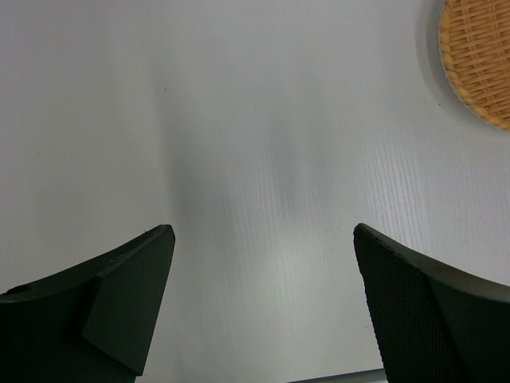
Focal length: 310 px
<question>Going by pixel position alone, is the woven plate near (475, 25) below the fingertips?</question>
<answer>no</answer>
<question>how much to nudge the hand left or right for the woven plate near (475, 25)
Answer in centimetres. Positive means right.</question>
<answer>+18.8</answer>
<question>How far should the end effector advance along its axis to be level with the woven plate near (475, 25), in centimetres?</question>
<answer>20.7</answer>
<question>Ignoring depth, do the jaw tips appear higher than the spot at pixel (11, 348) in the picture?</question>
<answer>yes</answer>
